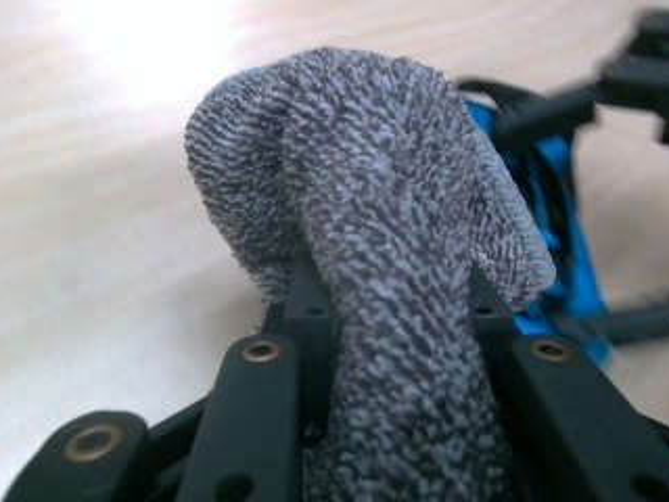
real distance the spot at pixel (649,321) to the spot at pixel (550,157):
88 millimeters
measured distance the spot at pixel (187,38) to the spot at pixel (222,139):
160 millimeters
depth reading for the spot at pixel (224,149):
99 millimeters
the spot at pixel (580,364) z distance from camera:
66 millimeters
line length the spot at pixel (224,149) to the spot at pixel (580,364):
78 millimeters
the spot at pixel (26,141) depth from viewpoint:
178 millimeters
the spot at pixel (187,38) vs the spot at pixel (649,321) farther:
the spot at pixel (187,38)
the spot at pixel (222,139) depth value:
98 millimeters
